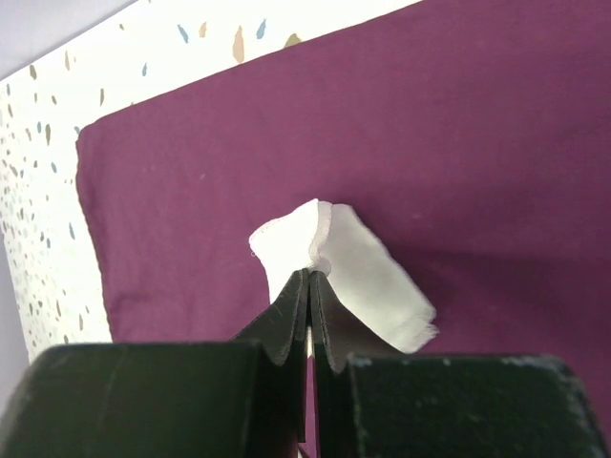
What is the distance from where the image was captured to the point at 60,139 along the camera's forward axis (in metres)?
0.385

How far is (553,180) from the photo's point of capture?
0.124 metres

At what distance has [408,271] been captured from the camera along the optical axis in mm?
163

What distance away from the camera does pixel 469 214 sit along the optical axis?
14.3 centimetres

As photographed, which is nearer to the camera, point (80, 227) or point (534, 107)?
point (534, 107)

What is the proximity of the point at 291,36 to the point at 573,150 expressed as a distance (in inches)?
5.24

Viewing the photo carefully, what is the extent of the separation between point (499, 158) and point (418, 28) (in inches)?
2.32

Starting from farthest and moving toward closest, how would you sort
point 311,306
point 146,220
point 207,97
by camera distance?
point 146,220 > point 207,97 > point 311,306

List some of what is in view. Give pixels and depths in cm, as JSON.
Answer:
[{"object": "folded white gauze square", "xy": [368, 262], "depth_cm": 17.0}, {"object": "cloth", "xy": [477, 143], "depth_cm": 13.6}]

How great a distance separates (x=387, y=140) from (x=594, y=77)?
0.071m

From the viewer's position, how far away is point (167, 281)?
11.55 inches

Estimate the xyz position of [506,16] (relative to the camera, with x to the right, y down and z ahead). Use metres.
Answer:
(0.064, -0.073, 0.124)

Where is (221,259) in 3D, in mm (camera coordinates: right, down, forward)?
(-59, 16, 245)

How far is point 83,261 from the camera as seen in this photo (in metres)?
0.408

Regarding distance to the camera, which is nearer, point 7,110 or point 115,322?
point 115,322

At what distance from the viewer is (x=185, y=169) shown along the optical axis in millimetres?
252

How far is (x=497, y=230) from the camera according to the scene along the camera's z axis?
0.451ft

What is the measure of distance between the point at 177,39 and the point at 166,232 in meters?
0.133
